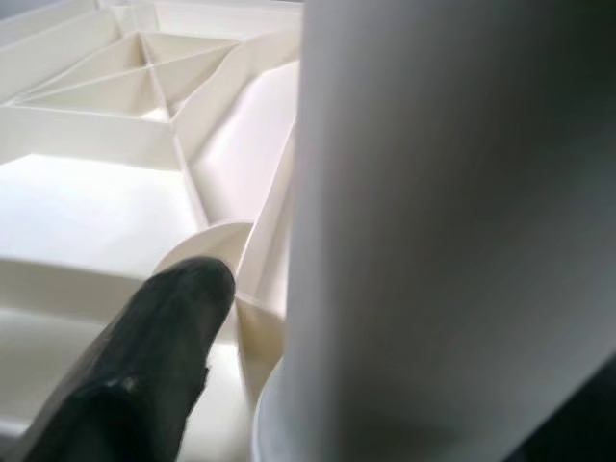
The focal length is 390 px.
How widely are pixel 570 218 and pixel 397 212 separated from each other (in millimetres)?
16

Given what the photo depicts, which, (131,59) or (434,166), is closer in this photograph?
(434,166)

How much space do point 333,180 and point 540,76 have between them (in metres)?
0.03

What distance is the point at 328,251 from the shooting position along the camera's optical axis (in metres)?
0.05

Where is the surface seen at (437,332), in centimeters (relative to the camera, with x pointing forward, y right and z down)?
(4.8, 1.6, 1.3)

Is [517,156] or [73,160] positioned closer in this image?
[517,156]

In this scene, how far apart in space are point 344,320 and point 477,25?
41mm

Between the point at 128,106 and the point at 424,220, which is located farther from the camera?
the point at 128,106

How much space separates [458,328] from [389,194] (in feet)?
0.07

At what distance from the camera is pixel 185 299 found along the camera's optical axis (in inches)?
2.91

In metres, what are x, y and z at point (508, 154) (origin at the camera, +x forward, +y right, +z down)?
(0.035, 0.018, -0.006)

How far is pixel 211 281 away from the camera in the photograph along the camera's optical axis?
3.42 inches

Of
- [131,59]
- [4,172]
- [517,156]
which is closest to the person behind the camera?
[517,156]

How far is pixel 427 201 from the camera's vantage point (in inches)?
1.57

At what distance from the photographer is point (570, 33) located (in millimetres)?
44

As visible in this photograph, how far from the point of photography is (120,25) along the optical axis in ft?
1.17

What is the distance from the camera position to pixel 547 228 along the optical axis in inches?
1.51

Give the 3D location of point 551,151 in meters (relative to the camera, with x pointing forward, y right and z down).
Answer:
(0.047, 0.030, -0.009)

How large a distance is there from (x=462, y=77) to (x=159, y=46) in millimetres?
332

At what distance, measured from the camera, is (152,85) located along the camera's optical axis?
24.5cm

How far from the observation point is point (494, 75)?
0.05 m

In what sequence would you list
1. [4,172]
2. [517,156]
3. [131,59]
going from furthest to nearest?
[131,59] → [4,172] → [517,156]

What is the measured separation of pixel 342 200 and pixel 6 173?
0.20 meters
